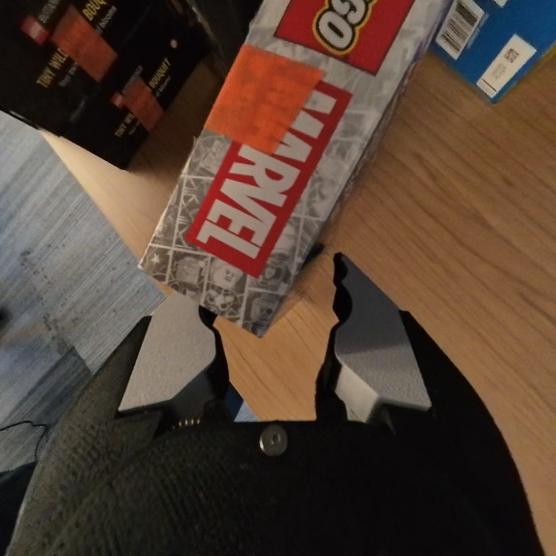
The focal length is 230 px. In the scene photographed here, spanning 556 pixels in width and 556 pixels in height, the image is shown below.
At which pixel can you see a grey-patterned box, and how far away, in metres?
(270, 155), 0.065 metres

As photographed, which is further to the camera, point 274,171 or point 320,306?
point 320,306

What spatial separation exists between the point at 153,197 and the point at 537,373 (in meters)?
0.352

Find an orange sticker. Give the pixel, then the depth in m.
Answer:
[264, 99], 0.065 m

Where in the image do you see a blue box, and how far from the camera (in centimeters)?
(496, 45), 14.8 centimeters

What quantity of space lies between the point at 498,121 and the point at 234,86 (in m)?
0.216

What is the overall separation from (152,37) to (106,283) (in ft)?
3.685

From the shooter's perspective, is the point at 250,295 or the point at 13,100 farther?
the point at 13,100

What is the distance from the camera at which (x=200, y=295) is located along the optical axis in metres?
0.070

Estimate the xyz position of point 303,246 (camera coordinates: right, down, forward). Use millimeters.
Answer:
(7, -9, 65)

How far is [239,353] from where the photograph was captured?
0.700ft

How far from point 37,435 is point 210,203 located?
171.0cm

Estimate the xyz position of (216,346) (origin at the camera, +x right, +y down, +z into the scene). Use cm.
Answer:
(-2.0, 2.3, 7.7)

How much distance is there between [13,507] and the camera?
0.255 m

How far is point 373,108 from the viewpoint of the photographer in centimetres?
6.1

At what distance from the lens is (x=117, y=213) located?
246mm

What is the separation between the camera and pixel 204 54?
22.2 centimetres

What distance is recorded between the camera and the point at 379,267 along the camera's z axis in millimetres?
190

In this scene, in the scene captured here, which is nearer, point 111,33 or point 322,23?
point 322,23

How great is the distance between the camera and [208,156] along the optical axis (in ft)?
0.222
